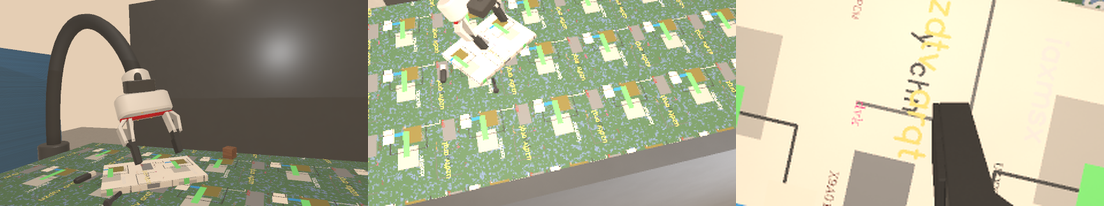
Input: What's the distance from my viewpoint to the book @ [846, 116]?
Output: 17.2 cm
Input: Guess how far point [1078, 116] is from the lens.
Output: 16.6 cm
Input: Compute the depth of point [745, 121] in camera coordinates.
Output: 17.6 cm
Input: From the camera, how far is point [1080, 40]?
Output: 16.3 cm
Input: What is the depth value of point [871, 29]?
Output: 16.8 cm
Input: please estimate depth for point [918, 150]
Output: 17.2 cm
Input: Estimate the camera's range to point [920, 65].
Output: 16.8 cm
